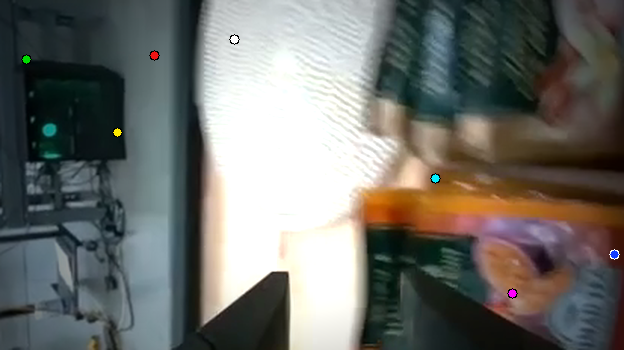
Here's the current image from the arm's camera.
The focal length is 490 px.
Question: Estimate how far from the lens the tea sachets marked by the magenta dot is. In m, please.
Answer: About 0.15 metres

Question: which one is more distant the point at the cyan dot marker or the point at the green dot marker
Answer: The point at the green dot marker

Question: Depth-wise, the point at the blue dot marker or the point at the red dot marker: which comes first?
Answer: The point at the blue dot marker

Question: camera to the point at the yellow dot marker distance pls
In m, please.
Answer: About 2.38 metres

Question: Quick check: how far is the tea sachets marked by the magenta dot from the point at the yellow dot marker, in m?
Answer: About 2.47 metres

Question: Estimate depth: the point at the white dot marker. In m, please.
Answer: About 0.33 metres

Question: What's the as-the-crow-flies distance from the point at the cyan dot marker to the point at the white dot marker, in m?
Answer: About 0.22 metres

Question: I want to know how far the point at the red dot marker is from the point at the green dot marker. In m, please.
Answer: About 0.76 metres

